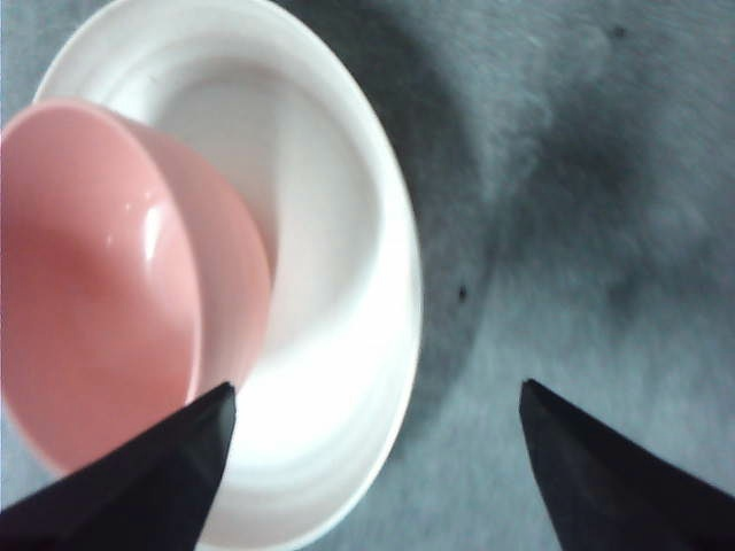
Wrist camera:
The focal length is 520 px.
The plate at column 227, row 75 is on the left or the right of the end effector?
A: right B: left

B: left

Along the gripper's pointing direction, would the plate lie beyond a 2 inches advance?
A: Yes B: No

A: Yes

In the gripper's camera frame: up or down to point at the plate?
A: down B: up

B: up

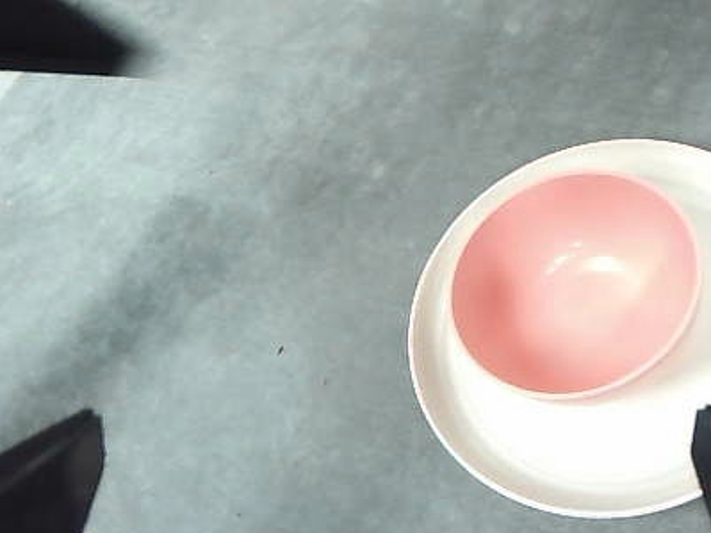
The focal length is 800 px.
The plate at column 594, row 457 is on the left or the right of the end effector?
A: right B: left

A: right

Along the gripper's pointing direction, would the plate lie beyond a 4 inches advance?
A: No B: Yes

B: Yes

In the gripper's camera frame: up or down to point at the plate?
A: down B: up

A: down

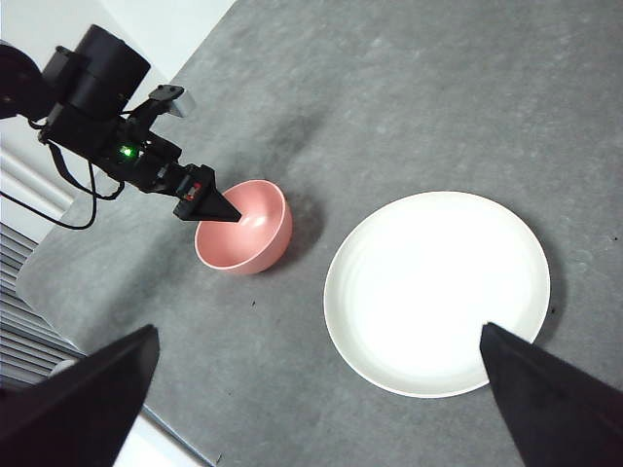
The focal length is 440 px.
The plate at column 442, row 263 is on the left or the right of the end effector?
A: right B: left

A: right

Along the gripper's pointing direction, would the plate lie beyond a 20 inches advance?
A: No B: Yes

A: No

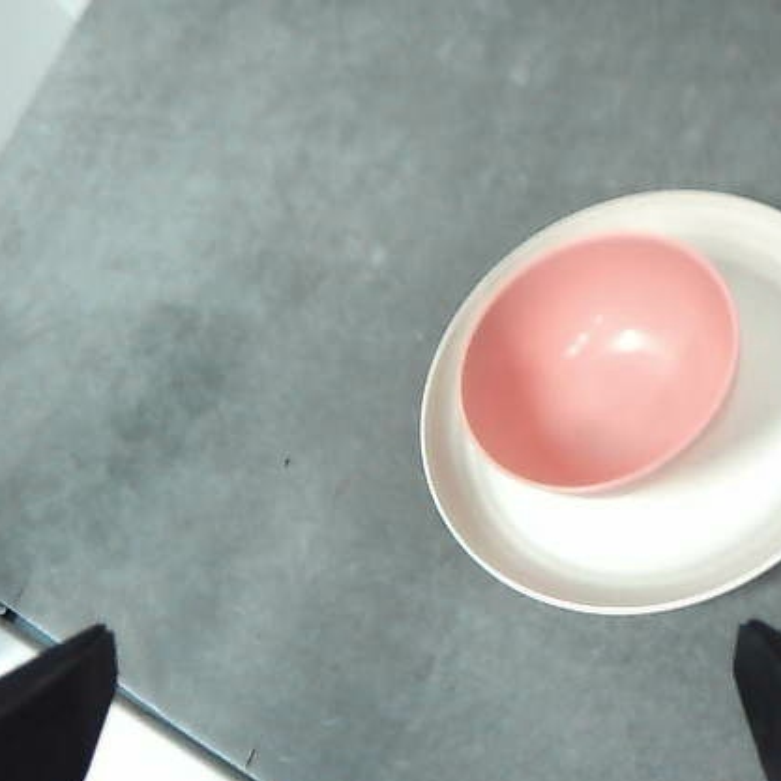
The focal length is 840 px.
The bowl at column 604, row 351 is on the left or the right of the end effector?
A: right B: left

A: right

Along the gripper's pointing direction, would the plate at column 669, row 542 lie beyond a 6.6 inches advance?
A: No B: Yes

B: Yes

